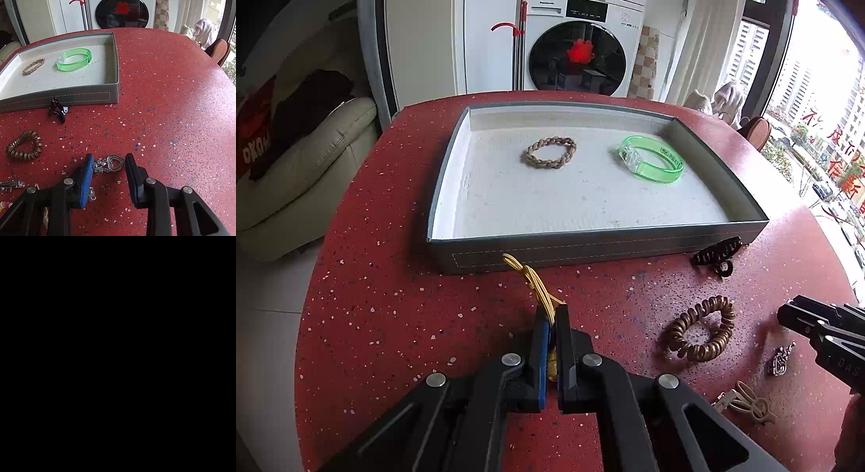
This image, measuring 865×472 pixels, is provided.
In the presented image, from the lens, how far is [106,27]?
38.74 inches

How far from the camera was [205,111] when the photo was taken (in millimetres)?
173

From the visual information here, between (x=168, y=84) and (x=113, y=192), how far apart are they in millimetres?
187

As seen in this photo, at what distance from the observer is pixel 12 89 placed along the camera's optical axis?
200 millimetres

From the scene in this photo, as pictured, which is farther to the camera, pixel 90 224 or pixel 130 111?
pixel 130 111

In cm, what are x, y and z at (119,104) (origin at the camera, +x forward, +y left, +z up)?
(17.5, -0.2, 1.9)

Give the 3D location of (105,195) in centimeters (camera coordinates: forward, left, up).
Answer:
(11.1, 1.1, -7.8)

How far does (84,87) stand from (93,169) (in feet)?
0.31

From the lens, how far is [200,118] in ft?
0.54

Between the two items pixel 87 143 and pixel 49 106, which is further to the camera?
pixel 49 106

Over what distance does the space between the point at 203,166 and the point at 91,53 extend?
29.4 centimetres

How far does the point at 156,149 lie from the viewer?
0.457 feet

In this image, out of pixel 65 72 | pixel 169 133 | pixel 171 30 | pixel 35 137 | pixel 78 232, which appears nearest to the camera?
pixel 78 232

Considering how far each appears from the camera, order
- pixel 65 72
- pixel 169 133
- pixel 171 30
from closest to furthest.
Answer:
1. pixel 169 133
2. pixel 65 72
3. pixel 171 30

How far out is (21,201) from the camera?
43mm

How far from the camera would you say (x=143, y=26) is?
978mm

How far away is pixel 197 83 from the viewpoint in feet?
0.70

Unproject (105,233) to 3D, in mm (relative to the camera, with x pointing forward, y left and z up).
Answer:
(86, 10, -115)

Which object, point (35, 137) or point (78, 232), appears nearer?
point (78, 232)

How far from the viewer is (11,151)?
111 mm

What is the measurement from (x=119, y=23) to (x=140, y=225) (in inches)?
52.32

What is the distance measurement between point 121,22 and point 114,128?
121.6 centimetres

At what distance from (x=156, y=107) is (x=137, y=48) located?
19.0 cm
